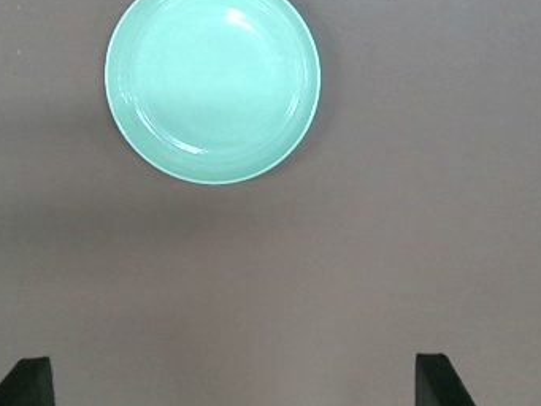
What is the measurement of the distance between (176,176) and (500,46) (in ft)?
1.087

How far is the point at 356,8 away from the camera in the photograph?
56.1 cm

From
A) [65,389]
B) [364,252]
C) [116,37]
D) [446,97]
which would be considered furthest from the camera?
[65,389]

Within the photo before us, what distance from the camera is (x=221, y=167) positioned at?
0.595m

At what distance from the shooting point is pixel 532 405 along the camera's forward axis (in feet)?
2.229

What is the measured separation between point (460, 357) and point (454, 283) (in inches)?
3.36

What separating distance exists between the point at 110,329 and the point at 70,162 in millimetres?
182

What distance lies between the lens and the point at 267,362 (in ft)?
2.194

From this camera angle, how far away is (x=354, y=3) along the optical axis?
56.0 centimetres

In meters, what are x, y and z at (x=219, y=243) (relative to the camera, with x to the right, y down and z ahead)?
(-0.052, 0.040, 0.631)

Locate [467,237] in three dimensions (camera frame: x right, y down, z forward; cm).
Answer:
(19.9, 3.4, 62.5)

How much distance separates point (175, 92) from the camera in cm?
58.2

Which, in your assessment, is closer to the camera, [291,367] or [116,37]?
[116,37]

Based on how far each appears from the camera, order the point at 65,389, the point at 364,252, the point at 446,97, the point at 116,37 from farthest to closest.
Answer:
the point at 65,389, the point at 364,252, the point at 446,97, the point at 116,37

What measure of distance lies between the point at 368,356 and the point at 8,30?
1.604ft

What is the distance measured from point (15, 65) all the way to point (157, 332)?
1.005ft

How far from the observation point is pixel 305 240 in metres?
0.629

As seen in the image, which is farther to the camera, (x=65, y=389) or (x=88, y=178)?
(x=65, y=389)

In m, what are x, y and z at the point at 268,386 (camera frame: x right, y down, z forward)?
(-0.002, 0.195, 0.677)

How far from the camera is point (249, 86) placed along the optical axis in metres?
0.579

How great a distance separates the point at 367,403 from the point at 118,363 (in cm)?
27.0

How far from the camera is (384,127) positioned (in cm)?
59.4

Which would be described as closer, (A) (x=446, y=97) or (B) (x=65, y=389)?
(A) (x=446, y=97)
